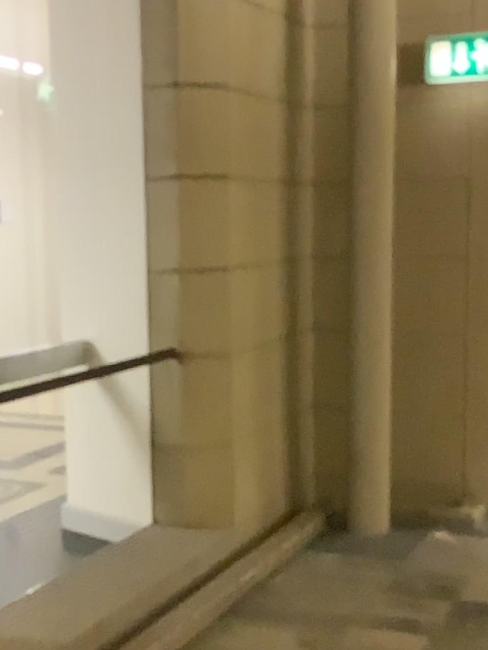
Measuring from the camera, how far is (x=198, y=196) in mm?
4828

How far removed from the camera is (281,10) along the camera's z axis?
5069 millimetres

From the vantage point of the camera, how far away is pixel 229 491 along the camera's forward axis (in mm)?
4933

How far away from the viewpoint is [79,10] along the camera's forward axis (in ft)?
16.4

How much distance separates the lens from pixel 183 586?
4.31 metres

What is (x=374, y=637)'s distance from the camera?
3.86 m

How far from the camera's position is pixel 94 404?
4.82 meters

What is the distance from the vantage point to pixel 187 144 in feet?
15.7
